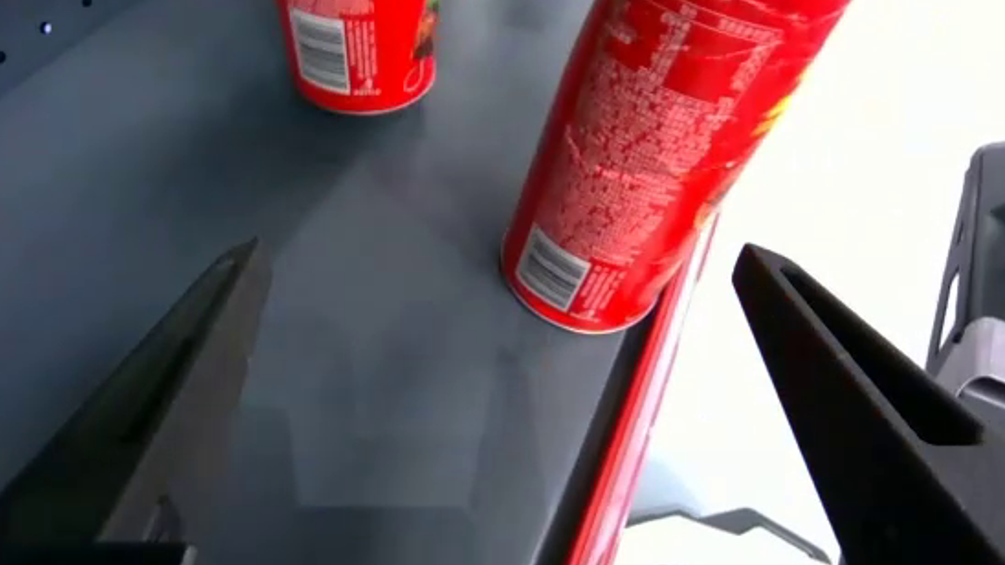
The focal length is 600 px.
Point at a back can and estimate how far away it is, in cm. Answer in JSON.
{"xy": [353, 32], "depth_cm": 22.2}
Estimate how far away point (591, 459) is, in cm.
20.6
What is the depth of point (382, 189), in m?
0.26
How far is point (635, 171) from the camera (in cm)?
16.2
